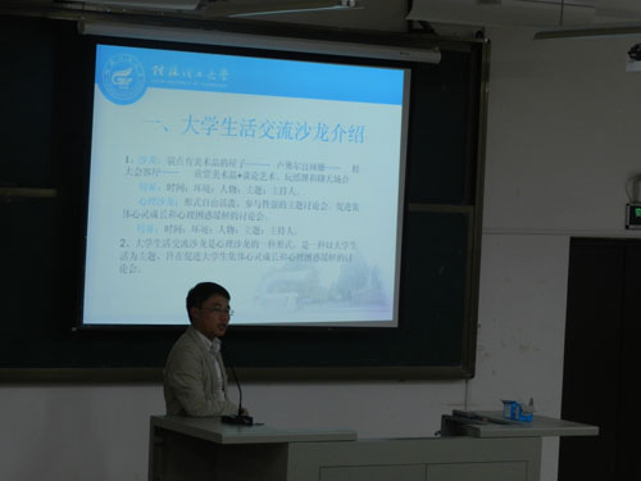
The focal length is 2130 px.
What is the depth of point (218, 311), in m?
9.679
